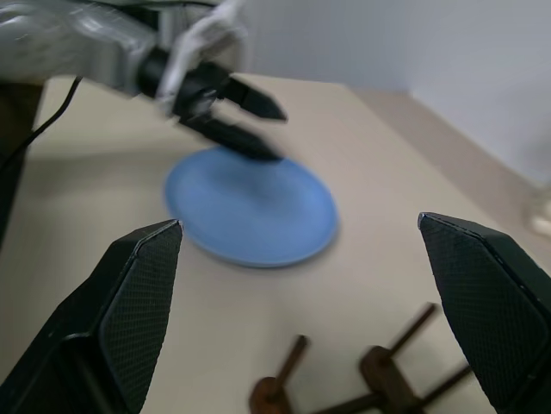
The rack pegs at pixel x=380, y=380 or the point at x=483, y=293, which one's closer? The point at x=483, y=293 is nearer.
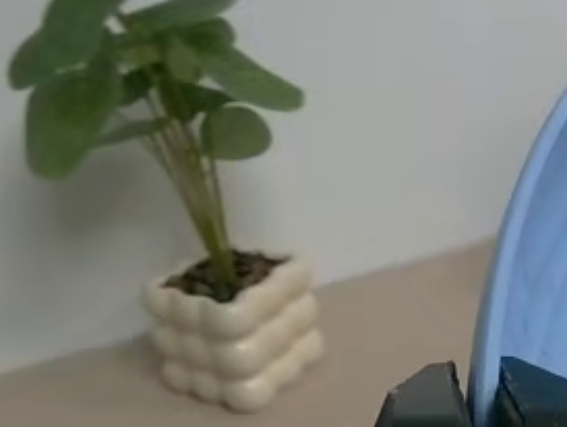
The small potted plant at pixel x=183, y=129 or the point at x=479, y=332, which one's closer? The point at x=479, y=332 is nearer.
